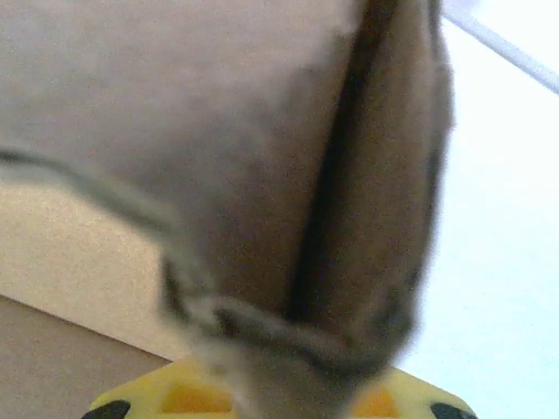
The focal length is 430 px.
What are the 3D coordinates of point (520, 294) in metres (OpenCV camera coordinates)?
(0.117, 0.041, 0.211)

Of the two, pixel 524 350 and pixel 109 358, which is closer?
pixel 109 358

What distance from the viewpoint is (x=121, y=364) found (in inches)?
6.42

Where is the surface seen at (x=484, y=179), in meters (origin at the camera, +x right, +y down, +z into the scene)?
(0.119, -0.018, 0.252)

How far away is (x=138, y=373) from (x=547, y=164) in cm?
25.9

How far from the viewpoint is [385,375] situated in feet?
0.239

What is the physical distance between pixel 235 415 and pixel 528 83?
0.339 meters

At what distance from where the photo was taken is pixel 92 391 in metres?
0.156

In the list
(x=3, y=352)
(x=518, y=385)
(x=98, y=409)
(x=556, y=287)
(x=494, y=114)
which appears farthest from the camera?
(x=494, y=114)

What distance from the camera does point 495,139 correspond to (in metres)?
0.274

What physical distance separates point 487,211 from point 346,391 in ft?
0.648

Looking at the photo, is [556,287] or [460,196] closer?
[556,287]

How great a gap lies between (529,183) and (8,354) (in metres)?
0.275

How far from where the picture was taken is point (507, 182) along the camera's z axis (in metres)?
0.254

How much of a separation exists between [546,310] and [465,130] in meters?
0.118

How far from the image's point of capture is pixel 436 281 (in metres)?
0.207

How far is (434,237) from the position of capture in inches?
8.58

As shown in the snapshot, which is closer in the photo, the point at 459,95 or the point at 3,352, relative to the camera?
the point at 3,352

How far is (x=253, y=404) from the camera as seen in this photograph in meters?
0.064

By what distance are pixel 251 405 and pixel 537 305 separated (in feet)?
0.638

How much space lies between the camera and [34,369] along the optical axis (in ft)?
0.516

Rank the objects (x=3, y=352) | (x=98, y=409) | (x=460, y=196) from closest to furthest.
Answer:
(x=98, y=409) < (x=3, y=352) < (x=460, y=196)

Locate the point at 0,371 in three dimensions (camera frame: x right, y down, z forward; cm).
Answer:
(-10.1, 5.9, 15.5)
